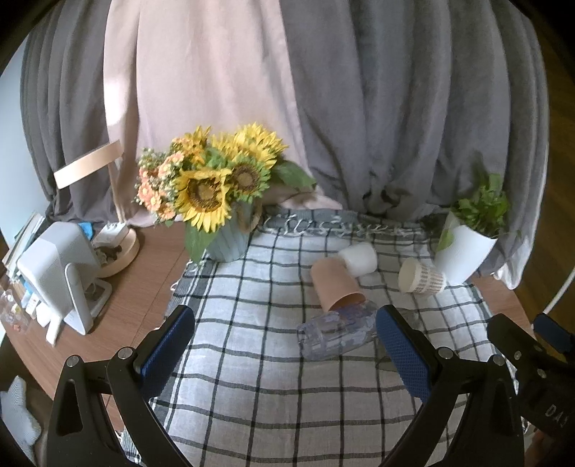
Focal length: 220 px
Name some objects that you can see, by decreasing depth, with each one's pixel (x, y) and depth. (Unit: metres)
gray metal vase: [230, 243]; 0.437 m
white cup: [359, 259]; 0.410 m
white cup: [415, 277]; 0.366 m
white plant pot: [461, 250]; 0.365 m
pink cup: [335, 288]; 0.341 m
clear plastic cup: [341, 330]; 0.279 m
yellow sunflower bouquet: [201, 178]; 0.277 m
checkered tablecloth: [242, 392]; 0.259 m

